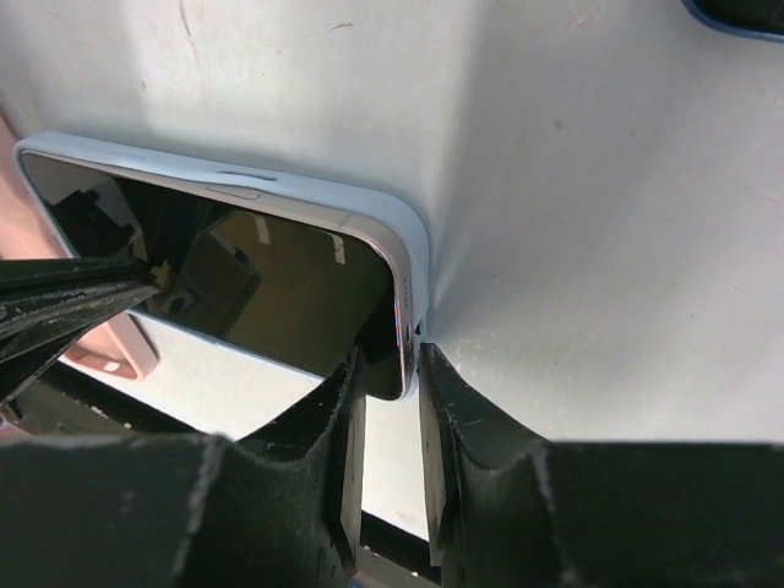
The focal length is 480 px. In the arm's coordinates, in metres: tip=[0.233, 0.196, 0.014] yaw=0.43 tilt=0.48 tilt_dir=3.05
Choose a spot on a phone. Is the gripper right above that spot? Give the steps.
Phone: at (284, 268)
Going straight down, the gripper lands at: (393, 351)
Offset right in the image: about -0.033 m
Offset up in the image: about 0.025 m
Image right, in the arm's axes = (cos(yaw), sin(yaw)) = (cos(0.43), sin(0.43)) = (0.909, 0.417)
Image up, in the arm's axes = (-sin(yaw), cos(yaw)) = (-0.417, 0.909)
Move = offset right * image right + offset up * image up = -0.033 * (0.909, 0.417) + 0.025 * (-0.417, 0.909) = (-0.040, 0.009) m
New position = tip + move = (0.233, 0.196) + (-0.040, 0.009) = (0.193, 0.205) m
Length of the move = sqrt((-0.040)^2 + 0.009^2) = 0.041 m
Lined up (within 0.02 m)? 0.041 >= 0.02, so no
